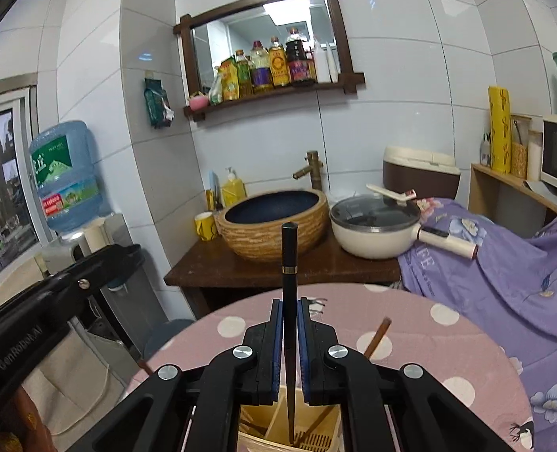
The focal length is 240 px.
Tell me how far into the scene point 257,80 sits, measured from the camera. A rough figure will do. About 0.83 metres.
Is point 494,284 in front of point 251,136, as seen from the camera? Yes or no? Yes.
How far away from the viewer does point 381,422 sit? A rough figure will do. About 0.04 metres.
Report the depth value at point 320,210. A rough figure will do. About 0.75 metres.
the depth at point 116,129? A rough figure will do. About 0.67 metres.
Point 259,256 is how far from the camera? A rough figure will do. About 0.74 metres.
